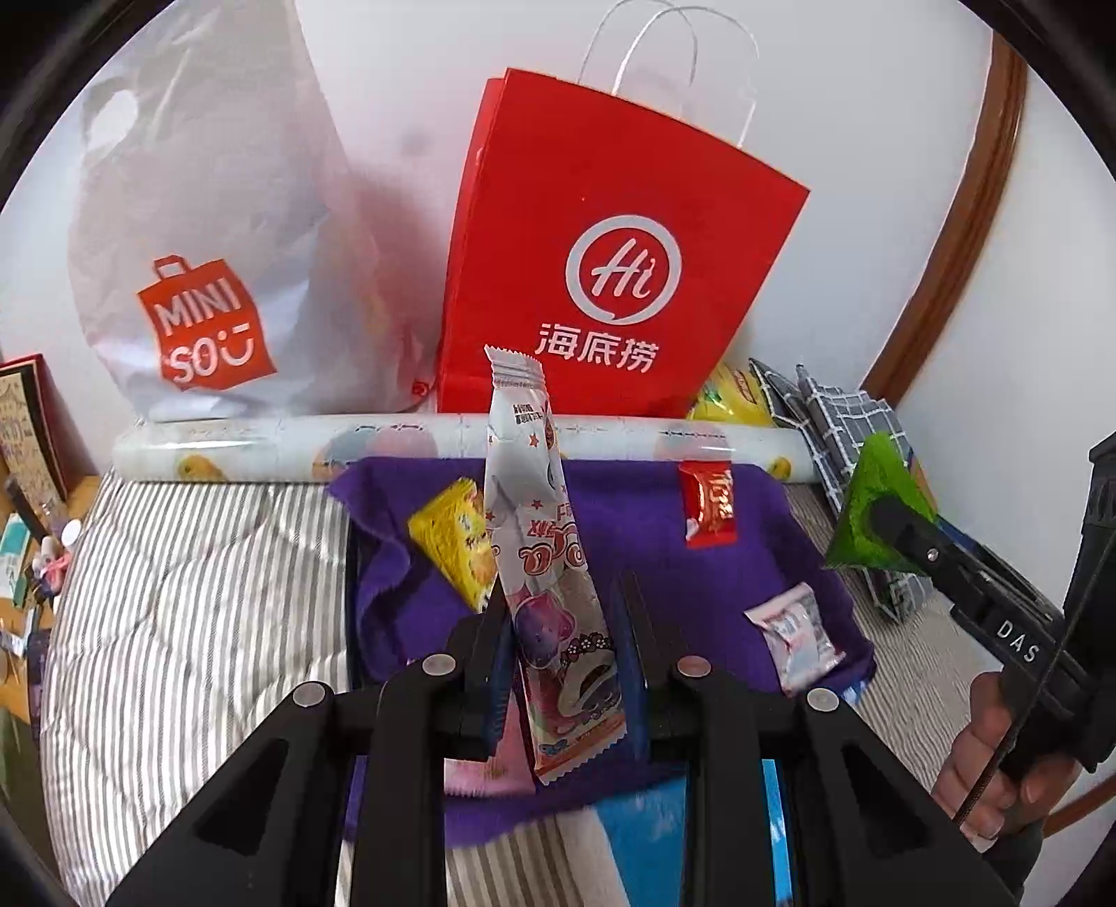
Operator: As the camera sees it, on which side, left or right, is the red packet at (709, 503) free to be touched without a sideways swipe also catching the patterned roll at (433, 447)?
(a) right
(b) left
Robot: (a) right
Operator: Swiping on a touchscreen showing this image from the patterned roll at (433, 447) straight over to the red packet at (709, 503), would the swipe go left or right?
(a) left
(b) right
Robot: (b) right
